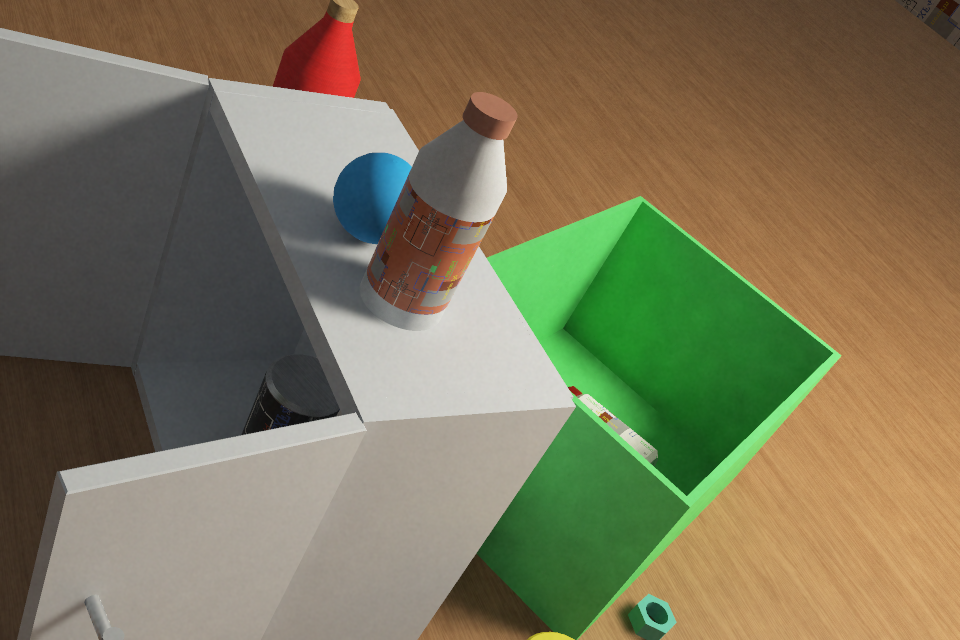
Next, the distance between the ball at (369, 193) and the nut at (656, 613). 0.57 meters
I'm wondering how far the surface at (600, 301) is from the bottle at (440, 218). 0.70 meters
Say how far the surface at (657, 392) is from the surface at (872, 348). 0.59 meters
